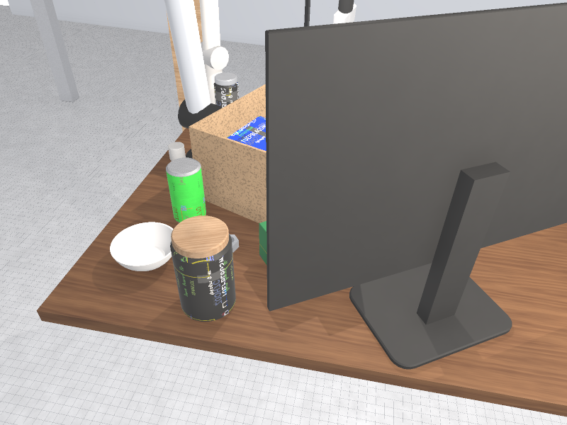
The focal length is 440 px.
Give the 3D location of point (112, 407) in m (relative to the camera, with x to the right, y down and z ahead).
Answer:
(-0.563, 0.643, 1.448)

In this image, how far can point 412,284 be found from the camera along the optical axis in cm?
75.5

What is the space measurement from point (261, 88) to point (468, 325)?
668 millimetres

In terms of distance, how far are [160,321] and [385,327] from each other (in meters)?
0.353

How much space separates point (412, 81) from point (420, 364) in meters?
0.408

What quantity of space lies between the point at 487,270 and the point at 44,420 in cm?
140.9

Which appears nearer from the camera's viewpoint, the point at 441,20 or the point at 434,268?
the point at 441,20

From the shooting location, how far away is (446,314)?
69.3 centimetres

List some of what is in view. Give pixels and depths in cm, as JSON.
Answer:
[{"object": "cylinder", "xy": [176, 150], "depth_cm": 105.9}, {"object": "bowl", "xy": [142, 246], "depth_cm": 82.6}, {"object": "monitor", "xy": [412, 165], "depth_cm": 50.7}, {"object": "jar", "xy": [203, 268], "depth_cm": 62.0}]

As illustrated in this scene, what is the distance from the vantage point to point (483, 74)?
46.7 centimetres

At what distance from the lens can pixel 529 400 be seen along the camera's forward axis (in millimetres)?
607

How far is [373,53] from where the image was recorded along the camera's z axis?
40.2cm

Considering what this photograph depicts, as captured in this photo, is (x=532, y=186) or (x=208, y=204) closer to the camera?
(x=532, y=186)

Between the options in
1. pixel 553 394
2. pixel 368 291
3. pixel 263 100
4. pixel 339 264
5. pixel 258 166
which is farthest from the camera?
pixel 263 100

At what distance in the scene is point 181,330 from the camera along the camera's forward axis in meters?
0.683

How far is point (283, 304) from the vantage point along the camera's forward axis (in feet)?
1.863

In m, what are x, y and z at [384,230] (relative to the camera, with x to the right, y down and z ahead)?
(0.128, 0.023, 0.557)

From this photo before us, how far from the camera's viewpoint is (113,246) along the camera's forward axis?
781 mm
